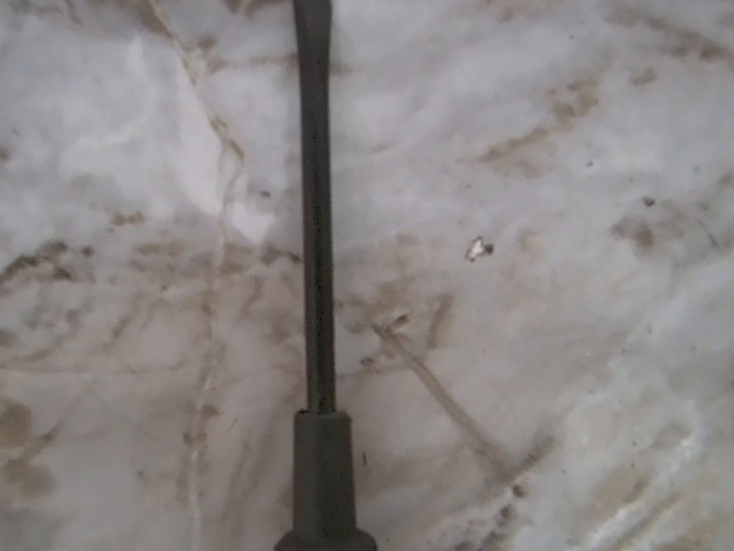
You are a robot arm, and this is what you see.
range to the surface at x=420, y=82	0.094 m
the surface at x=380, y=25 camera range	0.094 m
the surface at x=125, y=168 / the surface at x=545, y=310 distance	0.068 m
